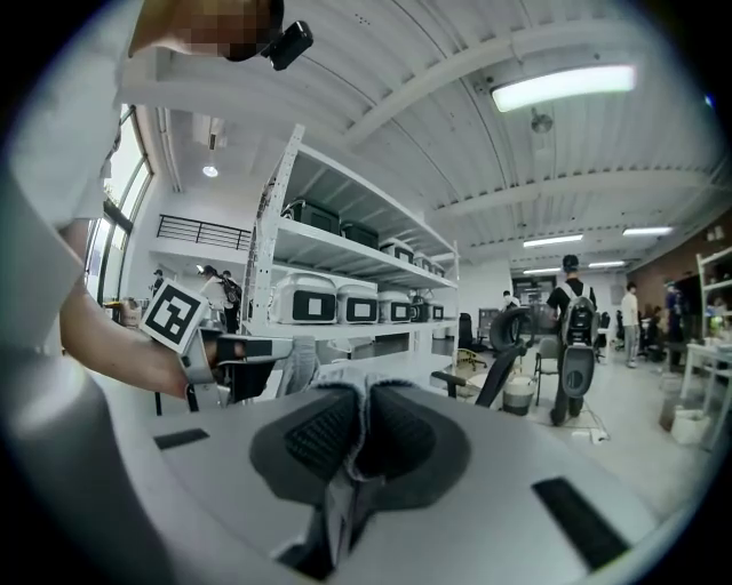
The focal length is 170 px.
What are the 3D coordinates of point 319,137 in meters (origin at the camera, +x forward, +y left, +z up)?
(1.299, 0.462, 1.500)

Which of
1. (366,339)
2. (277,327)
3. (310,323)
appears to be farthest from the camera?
(366,339)

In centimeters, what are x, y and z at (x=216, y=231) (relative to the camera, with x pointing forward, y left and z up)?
(447.4, 499.8, 205.6)

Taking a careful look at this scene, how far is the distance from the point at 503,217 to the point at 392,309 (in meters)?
3.103

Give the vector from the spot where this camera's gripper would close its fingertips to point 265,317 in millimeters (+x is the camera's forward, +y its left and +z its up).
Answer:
(438, 344, -29)

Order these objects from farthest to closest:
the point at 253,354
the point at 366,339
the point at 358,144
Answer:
the point at 366,339 → the point at 358,144 → the point at 253,354

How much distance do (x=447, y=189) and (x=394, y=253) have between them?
5.962 feet

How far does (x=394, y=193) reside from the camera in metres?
2.370

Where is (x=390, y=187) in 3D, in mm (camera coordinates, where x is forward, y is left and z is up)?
(2239, -327, 1510)

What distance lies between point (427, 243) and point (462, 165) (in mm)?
1178

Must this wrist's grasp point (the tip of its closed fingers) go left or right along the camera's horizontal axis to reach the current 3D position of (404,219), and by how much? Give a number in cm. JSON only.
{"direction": "right", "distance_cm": 30.1}

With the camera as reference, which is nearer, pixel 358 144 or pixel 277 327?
pixel 277 327

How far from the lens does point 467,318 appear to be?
3.548m

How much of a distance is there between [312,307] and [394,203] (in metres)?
0.853

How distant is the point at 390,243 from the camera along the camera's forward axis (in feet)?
4.167

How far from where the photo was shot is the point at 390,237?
1.658m

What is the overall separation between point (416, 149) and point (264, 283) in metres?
2.090

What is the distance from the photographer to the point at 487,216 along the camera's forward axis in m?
2.658

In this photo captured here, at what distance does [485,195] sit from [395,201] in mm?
2059

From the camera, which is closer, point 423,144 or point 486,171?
point 423,144

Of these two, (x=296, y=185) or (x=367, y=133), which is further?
(x=367, y=133)

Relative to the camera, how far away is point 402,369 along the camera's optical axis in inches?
54.00

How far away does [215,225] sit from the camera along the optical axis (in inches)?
171.71

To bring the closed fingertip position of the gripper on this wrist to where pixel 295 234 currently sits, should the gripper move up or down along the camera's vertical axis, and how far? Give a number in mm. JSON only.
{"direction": "up", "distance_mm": 293}

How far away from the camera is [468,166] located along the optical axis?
167.8 cm

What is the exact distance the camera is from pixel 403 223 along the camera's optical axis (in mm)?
1367

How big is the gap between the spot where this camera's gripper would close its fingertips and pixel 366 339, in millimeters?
2196
